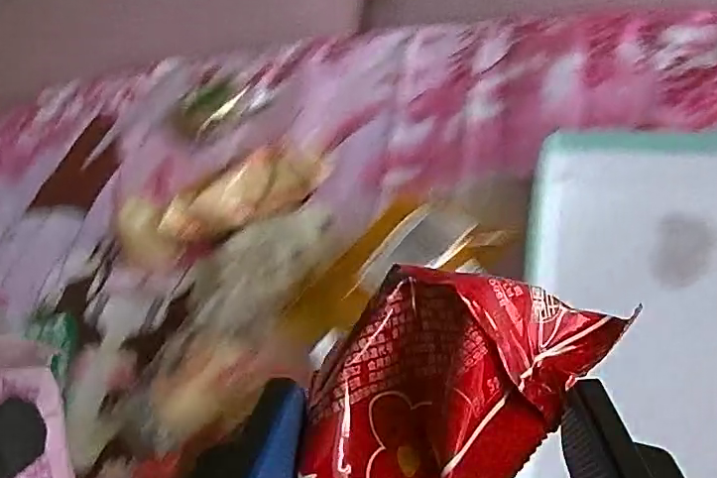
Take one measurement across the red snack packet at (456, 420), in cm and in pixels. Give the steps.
True size ≈ 4.1 cm
Edge pixels: (346, 339), (522, 468)
Apparent size = √((522 − 346)² + (468 − 339)²) = 218 px
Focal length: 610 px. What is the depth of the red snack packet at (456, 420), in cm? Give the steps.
Distance from the camera = focal length × true size / apparent size = 610 × 4.1 / 218 = 11.5 cm
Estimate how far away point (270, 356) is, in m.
0.239
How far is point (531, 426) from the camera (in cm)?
10.8
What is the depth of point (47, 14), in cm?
68.4
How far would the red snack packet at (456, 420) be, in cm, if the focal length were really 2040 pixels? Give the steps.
Distance from the camera = focal length × true size / apparent size = 2040 × 4.1 / 218 = 38.4 cm
